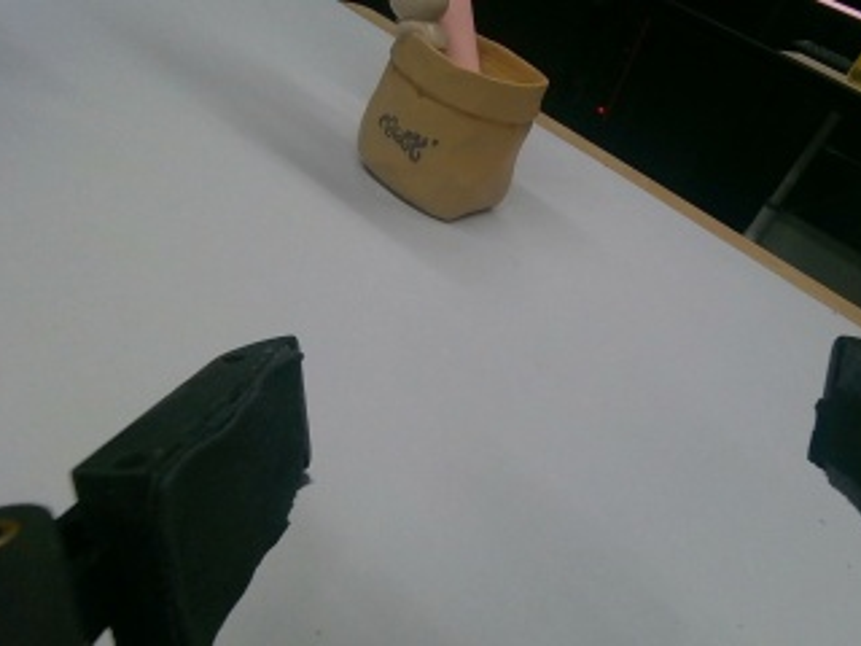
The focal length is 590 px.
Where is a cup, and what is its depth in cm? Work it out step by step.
Pixel: (445, 127)
Endpoints: (374, 93), (516, 151)
Apparent span = √((516 - 374)² + (151 - 93)²) = 153 px
Actual span ≈ 7.6 cm
Distance from the camera = focal length × actual span / apparent span = 590 × 7.6 / 153 = 29.3 cm
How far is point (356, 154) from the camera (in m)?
0.33
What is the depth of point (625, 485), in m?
0.20
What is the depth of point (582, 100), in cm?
189.5
